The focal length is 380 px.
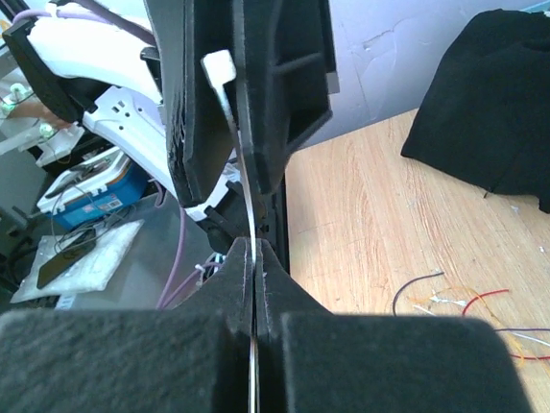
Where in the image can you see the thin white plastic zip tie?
[243,176]

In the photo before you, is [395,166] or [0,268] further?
[0,268]

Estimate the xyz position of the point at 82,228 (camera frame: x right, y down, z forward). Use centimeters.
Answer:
(-46.6, 5.2, 89.5)

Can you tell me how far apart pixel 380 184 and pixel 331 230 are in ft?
0.368

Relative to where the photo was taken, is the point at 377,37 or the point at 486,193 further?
the point at 377,37

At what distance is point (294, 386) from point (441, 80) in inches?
25.36

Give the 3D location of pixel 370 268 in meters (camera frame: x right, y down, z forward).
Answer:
(0.130, 0.085, 0.521)

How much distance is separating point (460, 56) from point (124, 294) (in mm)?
695

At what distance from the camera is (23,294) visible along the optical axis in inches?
32.31

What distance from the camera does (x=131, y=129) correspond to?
0.448 m

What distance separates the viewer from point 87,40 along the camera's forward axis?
348mm

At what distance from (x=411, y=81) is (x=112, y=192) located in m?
0.692

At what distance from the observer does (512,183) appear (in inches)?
19.37

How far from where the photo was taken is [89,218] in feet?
2.971

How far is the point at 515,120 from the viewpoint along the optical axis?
1.631ft

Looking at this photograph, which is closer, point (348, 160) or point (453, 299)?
point (453, 299)

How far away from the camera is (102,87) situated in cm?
43.5

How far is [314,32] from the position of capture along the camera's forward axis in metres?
0.138
